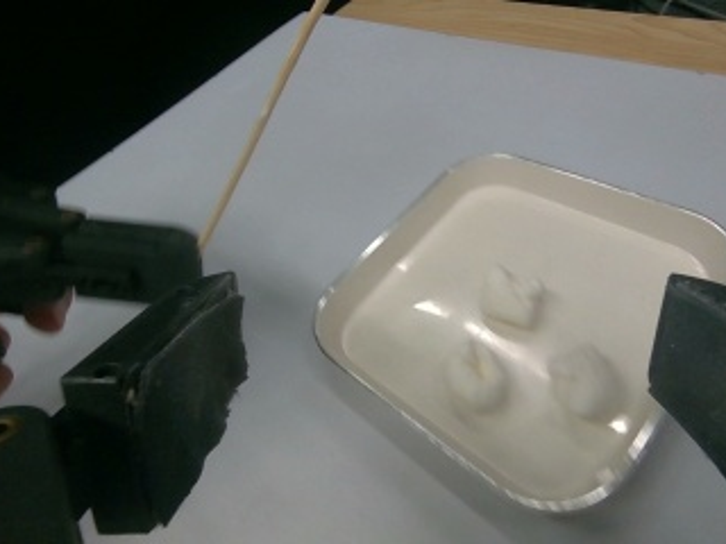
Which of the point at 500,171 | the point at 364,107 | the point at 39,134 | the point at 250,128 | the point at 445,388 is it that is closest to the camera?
the point at 445,388

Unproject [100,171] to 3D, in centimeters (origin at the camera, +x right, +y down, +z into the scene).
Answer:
(-22.7, -8.8, 44.4)

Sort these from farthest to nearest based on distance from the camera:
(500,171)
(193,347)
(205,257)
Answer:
(205,257)
(500,171)
(193,347)

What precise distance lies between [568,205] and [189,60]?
0.64 metres

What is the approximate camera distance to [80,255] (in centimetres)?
16.0

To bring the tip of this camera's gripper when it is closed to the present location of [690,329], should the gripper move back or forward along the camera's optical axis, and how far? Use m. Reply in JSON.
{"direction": "back", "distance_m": 0.035}

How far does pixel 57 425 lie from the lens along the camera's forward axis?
2.48 inches

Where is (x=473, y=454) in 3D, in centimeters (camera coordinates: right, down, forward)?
(4.4, 7.2, 19.2)

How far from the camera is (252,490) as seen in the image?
217 millimetres

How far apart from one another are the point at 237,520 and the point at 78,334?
17.7 cm

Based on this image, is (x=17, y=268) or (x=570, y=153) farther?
(x=570, y=153)

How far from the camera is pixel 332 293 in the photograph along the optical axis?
0.25 meters

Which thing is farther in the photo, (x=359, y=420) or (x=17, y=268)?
(x=359, y=420)

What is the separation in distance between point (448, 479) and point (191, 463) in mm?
144

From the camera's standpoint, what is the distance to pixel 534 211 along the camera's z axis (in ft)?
0.85

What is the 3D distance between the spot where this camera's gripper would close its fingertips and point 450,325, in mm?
127

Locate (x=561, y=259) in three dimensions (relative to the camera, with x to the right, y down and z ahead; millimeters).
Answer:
(98, -6, 237)

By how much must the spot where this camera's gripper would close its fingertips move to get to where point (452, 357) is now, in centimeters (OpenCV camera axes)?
(2.4, 3.1, 10.6)

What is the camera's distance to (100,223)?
171 mm

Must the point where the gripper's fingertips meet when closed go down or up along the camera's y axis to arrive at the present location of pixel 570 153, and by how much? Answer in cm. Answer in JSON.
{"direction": "up", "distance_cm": 7.7}

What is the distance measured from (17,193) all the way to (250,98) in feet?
0.96

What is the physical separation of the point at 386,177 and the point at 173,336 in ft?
0.86

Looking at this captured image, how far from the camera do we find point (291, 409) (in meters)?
0.24

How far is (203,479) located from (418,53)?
35.0 cm

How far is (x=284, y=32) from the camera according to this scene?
0.51 meters

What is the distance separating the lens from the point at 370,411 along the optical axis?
0.727 ft

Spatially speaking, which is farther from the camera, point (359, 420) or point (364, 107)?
point (364, 107)
